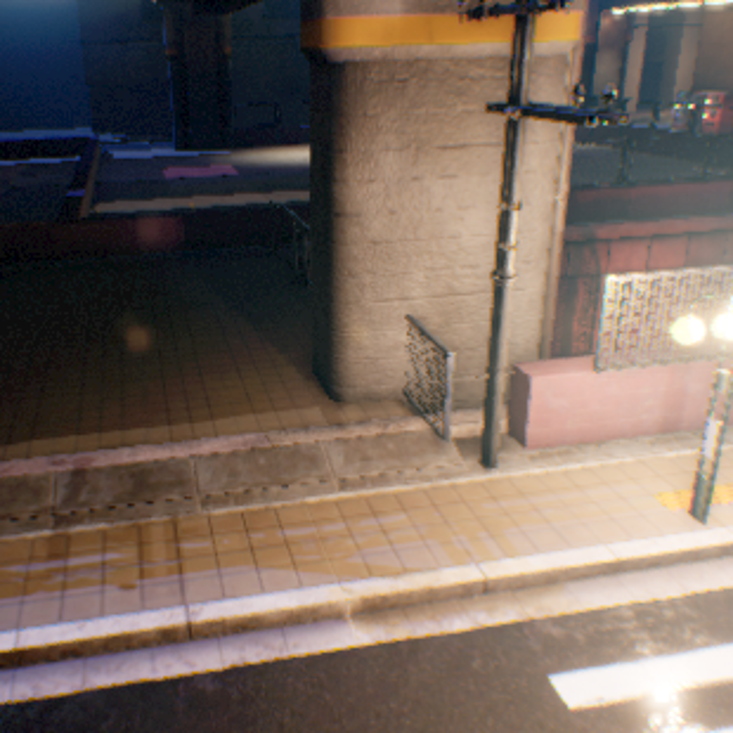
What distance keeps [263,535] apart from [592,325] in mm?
16410

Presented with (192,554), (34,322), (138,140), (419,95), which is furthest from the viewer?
(138,140)

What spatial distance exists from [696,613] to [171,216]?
1417 cm

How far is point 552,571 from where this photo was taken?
7733mm

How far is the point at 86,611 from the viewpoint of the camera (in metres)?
6.74

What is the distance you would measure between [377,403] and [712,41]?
39.5 meters

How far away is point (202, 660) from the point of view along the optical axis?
21.5 ft

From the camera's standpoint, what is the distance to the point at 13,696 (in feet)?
19.8

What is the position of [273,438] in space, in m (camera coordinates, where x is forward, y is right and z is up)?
(9.41, -1.21, -0.88)

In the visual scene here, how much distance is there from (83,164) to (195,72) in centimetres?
1197

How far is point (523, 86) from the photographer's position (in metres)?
7.70

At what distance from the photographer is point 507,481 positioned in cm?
917

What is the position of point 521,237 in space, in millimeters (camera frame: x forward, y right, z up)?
(10365, 1988, 1740)

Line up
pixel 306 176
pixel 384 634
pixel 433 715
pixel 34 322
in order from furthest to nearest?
pixel 306 176 > pixel 34 322 > pixel 384 634 > pixel 433 715

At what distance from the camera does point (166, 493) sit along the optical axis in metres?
8.44

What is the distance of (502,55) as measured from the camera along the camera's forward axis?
9.35 meters

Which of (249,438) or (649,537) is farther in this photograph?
(249,438)

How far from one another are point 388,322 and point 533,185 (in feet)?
8.43

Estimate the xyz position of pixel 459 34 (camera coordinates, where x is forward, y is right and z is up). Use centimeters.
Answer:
(903, 106, 395)

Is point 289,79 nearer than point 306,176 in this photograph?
No

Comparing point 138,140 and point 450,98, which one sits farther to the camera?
point 138,140

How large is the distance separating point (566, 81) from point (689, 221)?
13.1m

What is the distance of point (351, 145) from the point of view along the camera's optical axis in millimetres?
9215
